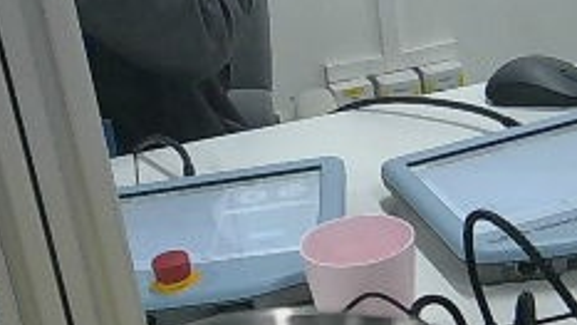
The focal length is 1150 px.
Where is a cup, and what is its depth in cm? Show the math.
Position in the image: (360, 251)
Opposite edges: (305, 265), (414, 265)
Apparent span = 414 - 305 = 109 px
True span: about 6.9 cm
Depth = focal length * true span / apparent span = 1150 * 6.9 / 109 = 72.8 cm
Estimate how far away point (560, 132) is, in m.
0.994
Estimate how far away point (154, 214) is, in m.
0.986
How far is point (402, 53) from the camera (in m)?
2.504
